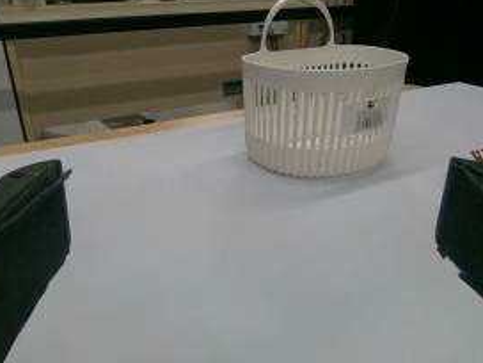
Operator: Would the small white slotted basket at 320,91 be left of centre in a horizontally flipped copy of this image?
Robot: yes
Operator: Would the NumPy slice img[:, img.shape[1] // 2:] include the small white slotted basket at 320,91?
Robot: yes
